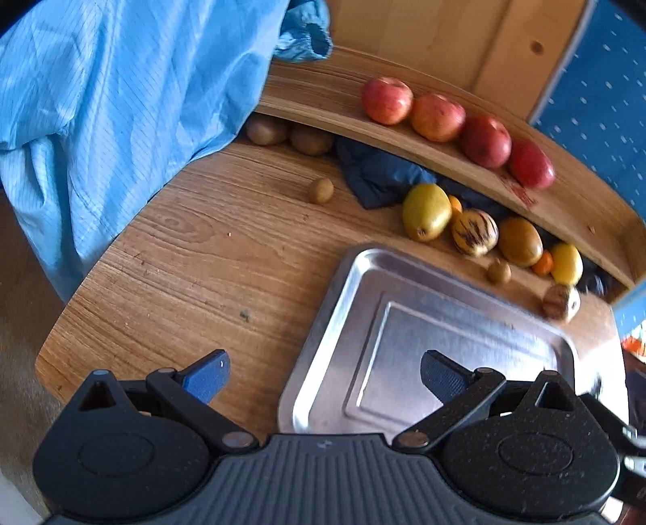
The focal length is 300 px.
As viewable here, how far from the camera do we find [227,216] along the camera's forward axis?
0.953ft

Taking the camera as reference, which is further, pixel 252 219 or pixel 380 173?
pixel 380 173

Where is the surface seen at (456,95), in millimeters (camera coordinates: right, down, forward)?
(173, -243, 313)

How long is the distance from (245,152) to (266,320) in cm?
23.5

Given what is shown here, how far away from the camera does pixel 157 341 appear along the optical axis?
207mm

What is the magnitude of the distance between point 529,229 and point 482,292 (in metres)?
0.120

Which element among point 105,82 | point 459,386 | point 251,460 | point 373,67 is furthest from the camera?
point 373,67

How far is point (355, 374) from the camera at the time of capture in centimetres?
22.6

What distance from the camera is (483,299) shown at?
0.912 feet

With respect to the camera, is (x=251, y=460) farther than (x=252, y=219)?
No

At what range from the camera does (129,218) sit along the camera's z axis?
0.849ft

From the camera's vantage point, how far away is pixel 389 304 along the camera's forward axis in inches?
10.52

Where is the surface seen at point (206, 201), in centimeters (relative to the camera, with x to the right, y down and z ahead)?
(-12.8, -8.4, 29.6)

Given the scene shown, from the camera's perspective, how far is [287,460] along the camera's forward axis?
0.053 meters

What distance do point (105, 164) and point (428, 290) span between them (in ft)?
1.111

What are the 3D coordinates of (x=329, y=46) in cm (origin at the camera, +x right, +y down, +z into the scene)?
(0.5, -29.1, 29.2)

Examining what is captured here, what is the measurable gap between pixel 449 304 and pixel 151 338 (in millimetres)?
272

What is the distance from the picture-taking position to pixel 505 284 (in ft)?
1.026

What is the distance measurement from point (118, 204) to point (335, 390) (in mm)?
270

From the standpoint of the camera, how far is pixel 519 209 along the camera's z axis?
30.7 centimetres

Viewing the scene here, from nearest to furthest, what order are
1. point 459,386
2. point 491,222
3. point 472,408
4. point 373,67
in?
point 472,408, point 459,386, point 491,222, point 373,67

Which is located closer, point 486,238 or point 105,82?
point 105,82

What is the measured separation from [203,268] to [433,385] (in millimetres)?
212
